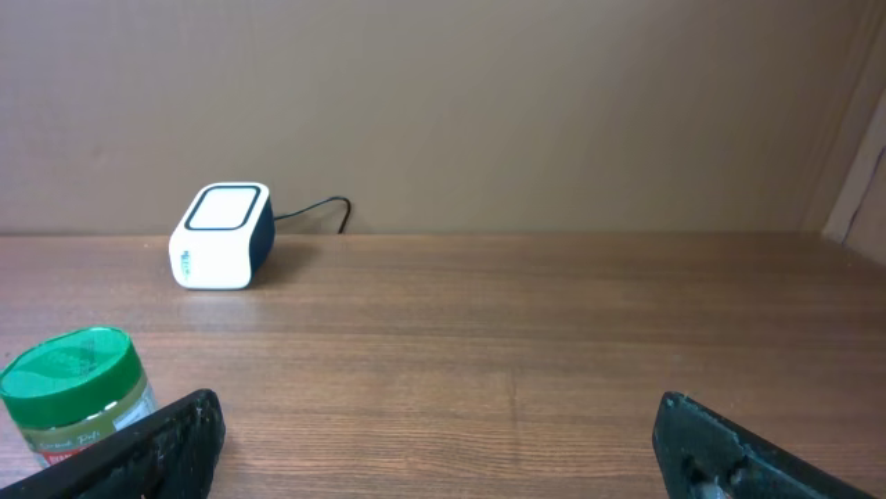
The gripper's remaining advance to be level with the green-lidded jar is 0.122 m.
The side offset from the fingertips to the green-lidded jar works out to 0.205 m left.
